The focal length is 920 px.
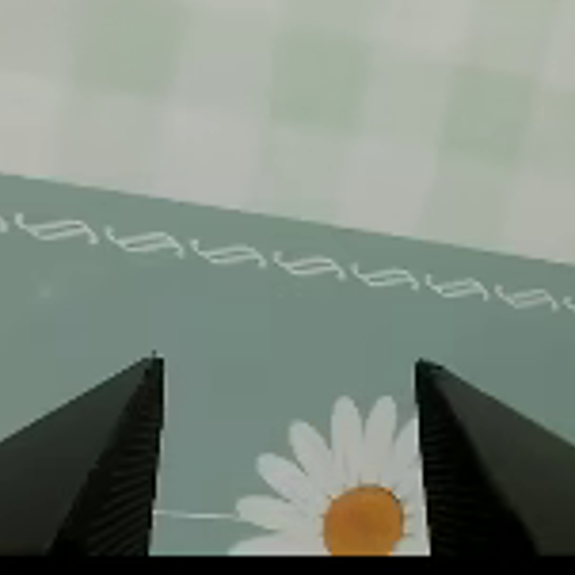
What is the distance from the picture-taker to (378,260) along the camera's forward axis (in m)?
0.395

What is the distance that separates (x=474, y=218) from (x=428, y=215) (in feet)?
0.072

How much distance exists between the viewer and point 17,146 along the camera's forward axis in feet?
1.154

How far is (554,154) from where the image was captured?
0.406 metres

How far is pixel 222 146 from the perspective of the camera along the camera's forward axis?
0.371 m

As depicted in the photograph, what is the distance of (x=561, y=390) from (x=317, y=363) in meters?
0.120

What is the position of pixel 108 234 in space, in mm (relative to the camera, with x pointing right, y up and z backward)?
(-71, 21, -366)

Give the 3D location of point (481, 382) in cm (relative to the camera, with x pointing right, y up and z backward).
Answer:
(8.8, -4.3, -41.7)

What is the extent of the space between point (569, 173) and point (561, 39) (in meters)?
0.059

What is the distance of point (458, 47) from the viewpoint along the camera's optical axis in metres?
0.387

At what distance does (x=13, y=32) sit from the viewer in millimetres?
345

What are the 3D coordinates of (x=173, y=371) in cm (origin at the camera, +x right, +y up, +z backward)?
(-4.7, -3.5, -38.1)

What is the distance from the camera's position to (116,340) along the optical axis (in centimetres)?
37.3

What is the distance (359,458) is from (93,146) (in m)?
0.177

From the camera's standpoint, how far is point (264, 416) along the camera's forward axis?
1.293 feet

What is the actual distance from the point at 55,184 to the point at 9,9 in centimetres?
6.8

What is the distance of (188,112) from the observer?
36.5 centimetres

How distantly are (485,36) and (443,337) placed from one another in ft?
0.436
